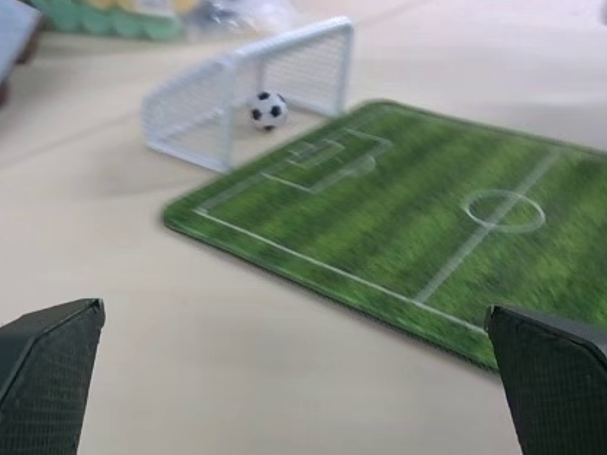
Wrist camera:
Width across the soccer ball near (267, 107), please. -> 21 mm
